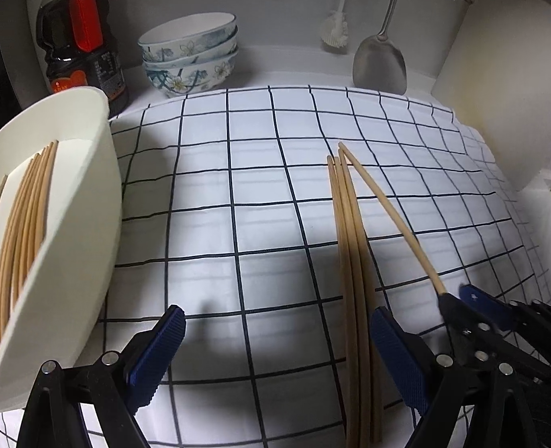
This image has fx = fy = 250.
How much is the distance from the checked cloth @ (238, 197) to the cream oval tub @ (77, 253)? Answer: 12.2 centimetres.
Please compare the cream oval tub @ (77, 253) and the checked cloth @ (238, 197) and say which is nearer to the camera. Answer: The cream oval tub.
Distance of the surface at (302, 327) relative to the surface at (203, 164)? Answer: 15.2 centimetres.
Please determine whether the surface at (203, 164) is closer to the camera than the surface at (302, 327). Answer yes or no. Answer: No.
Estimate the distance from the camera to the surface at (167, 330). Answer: 8.7 centimetres.
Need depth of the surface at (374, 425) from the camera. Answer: 10.1 centimetres.
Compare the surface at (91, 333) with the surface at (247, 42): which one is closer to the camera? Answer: The surface at (91, 333).
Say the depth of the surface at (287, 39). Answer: 30.3 centimetres.
